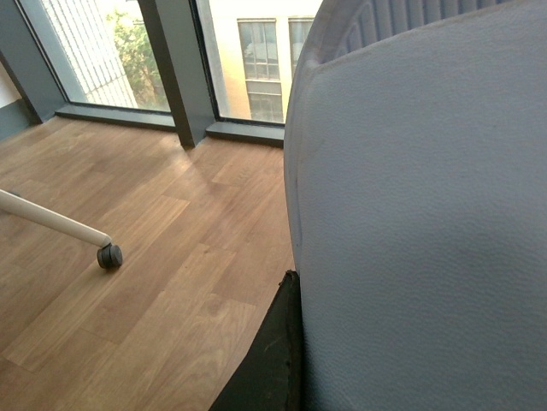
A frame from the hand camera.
Operator: Camera-to-castor @ x=108, y=255 range? Measure in millimeters.
Robot: 834 millimeters.
Operator: What's nearer the camera in this picture, the shoe @ x=419, y=215 or the surface at x=255, y=186?
Robot: The shoe @ x=419, y=215.
Operator: Quick one: the surface at x=114, y=348 nearer the lens than the surface at x=285, y=299? (Y/N)
Robot: N.
Operator: Say which is more distant from the camera: the surface at x=42, y=239 or the surface at x=343, y=57.
Robot: The surface at x=42, y=239.
Operator: How far off is the shoe @ x=419, y=215 from the surface at x=285, y=299? Measure in millimeters.
Robot: 29 millimeters.
Operator: How far back from the lens is the surface at x=391, y=57? Measure in millimeters.
Robot: 71 millimeters.
